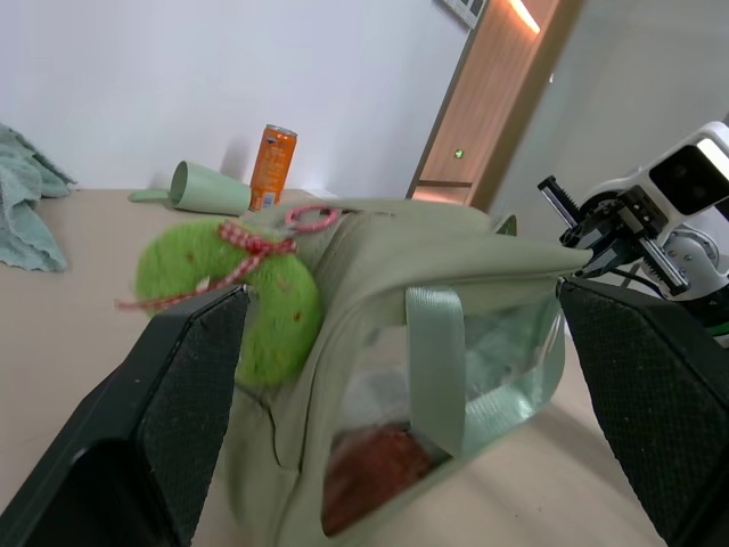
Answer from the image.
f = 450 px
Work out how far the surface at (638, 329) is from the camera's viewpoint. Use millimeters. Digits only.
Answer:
74
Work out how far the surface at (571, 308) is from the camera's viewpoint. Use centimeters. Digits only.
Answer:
10.0
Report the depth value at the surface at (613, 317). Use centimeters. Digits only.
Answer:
8.2
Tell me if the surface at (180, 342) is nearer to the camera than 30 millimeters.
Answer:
No
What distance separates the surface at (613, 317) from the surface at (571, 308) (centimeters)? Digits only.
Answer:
1.8
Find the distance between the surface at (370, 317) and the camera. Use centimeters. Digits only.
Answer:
14.8
